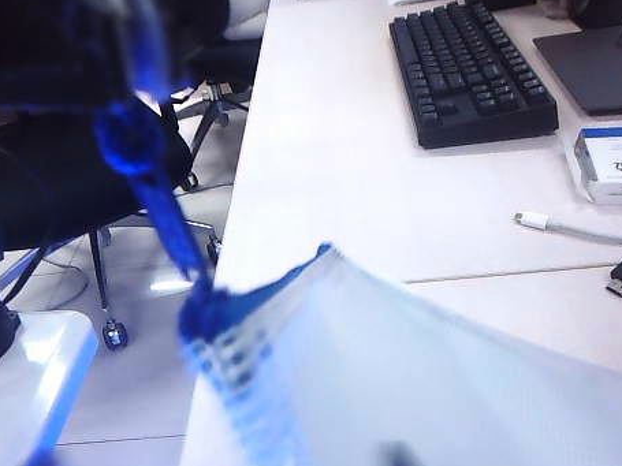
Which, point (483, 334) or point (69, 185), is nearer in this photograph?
point (483, 334)

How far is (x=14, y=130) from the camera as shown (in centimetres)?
160.5

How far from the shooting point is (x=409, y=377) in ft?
1.290

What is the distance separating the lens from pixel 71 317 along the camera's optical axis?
0.506 meters

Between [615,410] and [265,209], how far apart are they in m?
0.336

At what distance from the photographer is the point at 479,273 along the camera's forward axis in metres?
0.480

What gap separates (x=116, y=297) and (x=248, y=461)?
4.648 feet

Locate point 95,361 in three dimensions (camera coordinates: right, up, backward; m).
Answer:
(-0.528, -0.314, -1.517)

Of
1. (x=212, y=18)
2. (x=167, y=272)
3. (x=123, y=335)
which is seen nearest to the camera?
(x=212, y=18)

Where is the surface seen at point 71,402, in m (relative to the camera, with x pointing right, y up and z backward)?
(-0.176, -0.125, -0.458)

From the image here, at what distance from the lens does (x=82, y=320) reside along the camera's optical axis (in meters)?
0.506

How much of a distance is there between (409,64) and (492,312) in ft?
1.329

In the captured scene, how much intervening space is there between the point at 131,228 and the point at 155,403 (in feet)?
2.387

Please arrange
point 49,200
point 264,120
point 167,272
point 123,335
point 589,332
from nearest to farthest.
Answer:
point 589,332
point 264,120
point 49,200
point 123,335
point 167,272

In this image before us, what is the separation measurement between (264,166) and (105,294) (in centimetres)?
108.9

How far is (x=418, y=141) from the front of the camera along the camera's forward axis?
648mm

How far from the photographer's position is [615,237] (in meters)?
0.491

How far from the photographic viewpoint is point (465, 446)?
356 mm

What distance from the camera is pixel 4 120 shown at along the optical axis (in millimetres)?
1627

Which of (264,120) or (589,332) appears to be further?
(264,120)

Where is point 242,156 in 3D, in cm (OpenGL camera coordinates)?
(-7.6, 8.5, -68.5)

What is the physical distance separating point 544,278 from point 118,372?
122.7 cm

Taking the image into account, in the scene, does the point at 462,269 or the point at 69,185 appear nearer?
the point at 462,269
